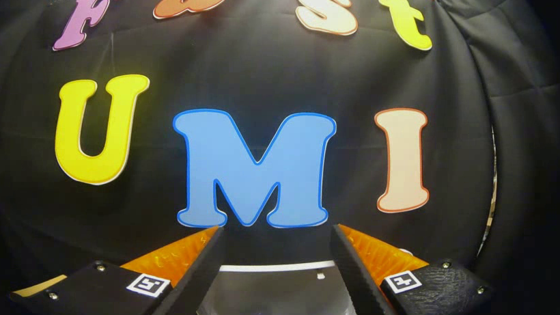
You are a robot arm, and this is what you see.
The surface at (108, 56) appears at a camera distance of 36.4 centimeters.
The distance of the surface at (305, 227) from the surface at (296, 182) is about 12.1 centimeters.
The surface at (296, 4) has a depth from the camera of 46.9 centimeters.
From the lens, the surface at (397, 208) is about 49.3 centimeters away.
